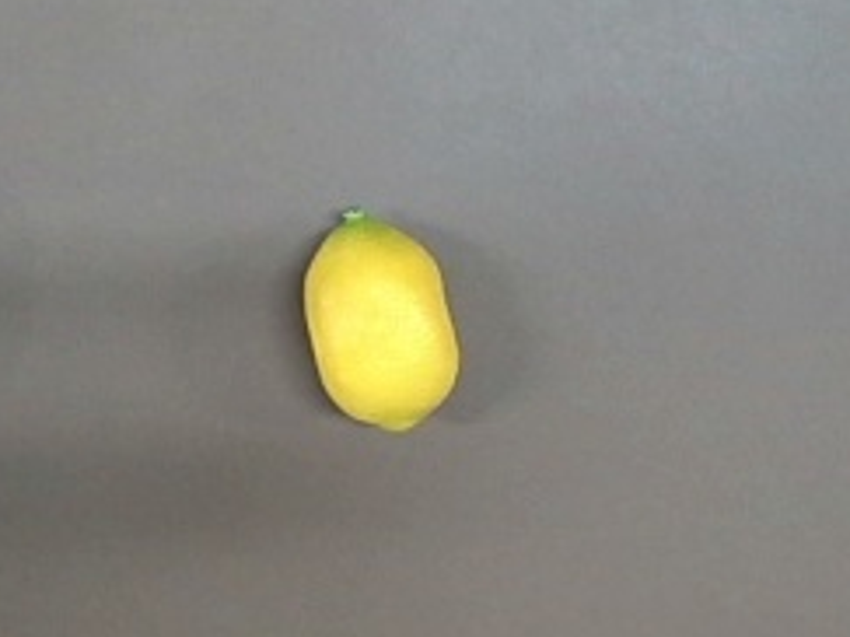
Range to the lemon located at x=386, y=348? 0.544 meters
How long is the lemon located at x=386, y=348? 0.091 meters
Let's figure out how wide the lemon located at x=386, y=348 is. 0.056 meters
